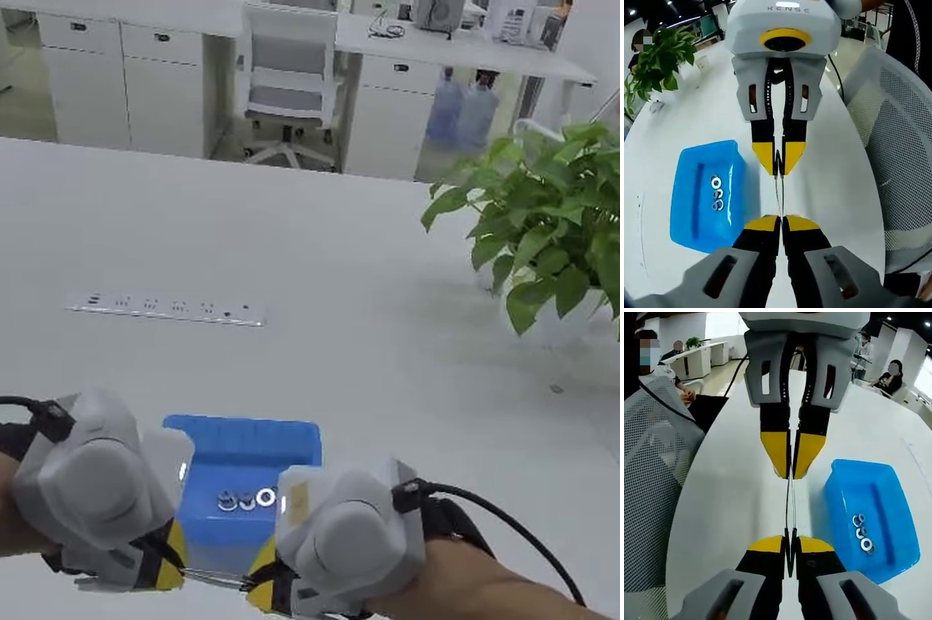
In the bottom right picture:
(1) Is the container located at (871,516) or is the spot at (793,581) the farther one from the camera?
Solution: container located at (871,516)
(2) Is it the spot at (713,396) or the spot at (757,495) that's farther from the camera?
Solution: spot at (713,396)
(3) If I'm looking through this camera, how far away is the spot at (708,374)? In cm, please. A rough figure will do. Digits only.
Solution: 266
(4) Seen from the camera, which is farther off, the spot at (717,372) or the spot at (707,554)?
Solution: spot at (717,372)
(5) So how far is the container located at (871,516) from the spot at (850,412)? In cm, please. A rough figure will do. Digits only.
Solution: 34
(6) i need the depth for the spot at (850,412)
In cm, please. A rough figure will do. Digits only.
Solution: 40
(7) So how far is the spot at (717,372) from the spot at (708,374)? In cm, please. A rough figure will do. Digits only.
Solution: 22
